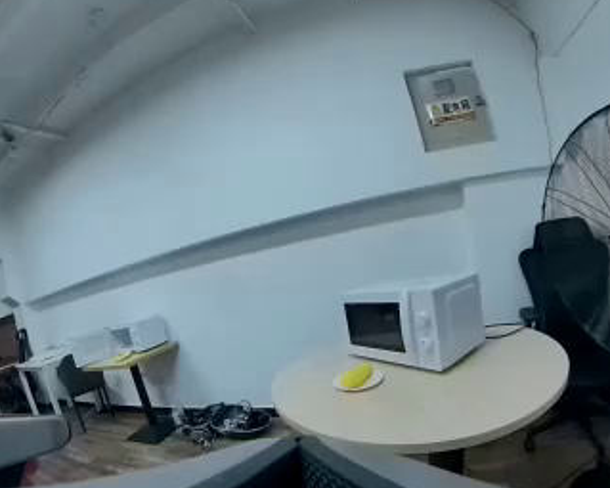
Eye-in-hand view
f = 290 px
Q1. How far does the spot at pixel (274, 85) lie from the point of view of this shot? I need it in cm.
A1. about 197.1cm

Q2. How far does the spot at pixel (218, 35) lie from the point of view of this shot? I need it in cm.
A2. about 211.7cm

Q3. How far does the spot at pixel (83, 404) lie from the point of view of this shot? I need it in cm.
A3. about 273.6cm

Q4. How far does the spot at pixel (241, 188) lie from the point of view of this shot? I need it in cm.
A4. about 201.7cm

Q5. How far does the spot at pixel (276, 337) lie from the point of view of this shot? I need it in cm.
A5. about 206.0cm

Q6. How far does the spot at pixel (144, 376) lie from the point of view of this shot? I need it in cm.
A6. about 242.3cm

